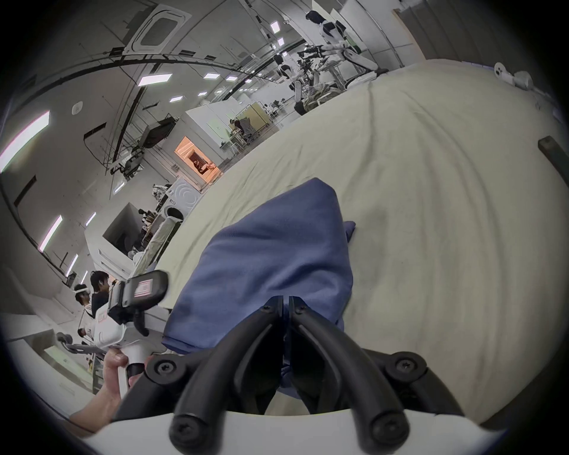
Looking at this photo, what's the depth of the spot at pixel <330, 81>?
Maybe 344.3 cm.

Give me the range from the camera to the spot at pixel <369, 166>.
Roughly 19.7 cm.

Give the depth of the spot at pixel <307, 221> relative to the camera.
It's roughly 14.8 cm from the lens.

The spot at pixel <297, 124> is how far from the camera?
It's roughly 70.1 cm from the lens.

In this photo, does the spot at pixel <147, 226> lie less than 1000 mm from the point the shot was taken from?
No.

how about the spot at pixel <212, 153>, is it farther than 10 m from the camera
No.

